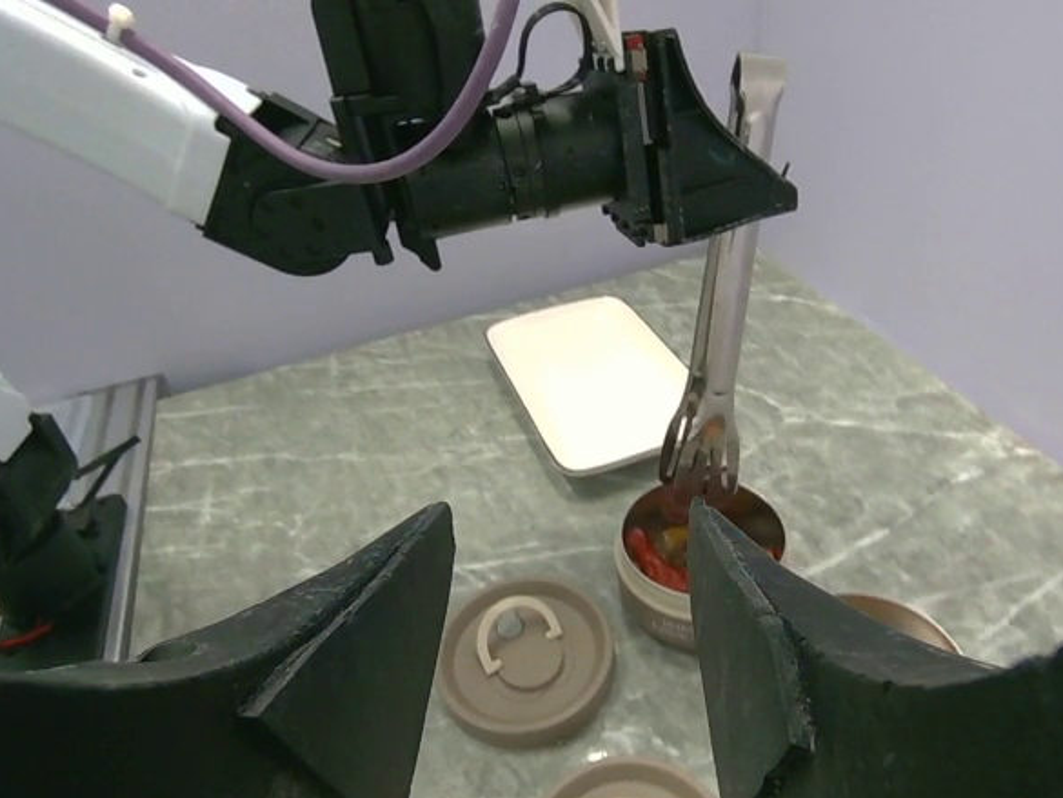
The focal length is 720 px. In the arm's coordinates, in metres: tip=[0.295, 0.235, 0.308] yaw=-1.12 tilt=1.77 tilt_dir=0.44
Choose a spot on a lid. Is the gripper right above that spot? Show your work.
Lid: at (527, 653)
Where the gripper would land: below the image
Gap right in the image ≈ -0.055 m
Gap up in the image ≈ 0.160 m
Image right, in the arm's axes = (cos(yaw), sin(yaw)) = (cos(-1.12), sin(-1.12)) = (0.436, -0.900)
Image up, in the arm's axes = (-sin(yaw), cos(yaw)) = (0.900, 0.436)
Move = gap right × image right + gap up × image up = -0.055 × (0.436, -0.900) + 0.160 × (0.900, 0.436) = (0.120, 0.119) m
New position = tip + move = (0.295, 0.235) + (0.120, 0.119) = (0.415, 0.354) m
Length of the move = √(0.120² + 0.119²) = 0.169 m
Lined up (within 0.02 m)? 0.169 ≥ 0.02, so no
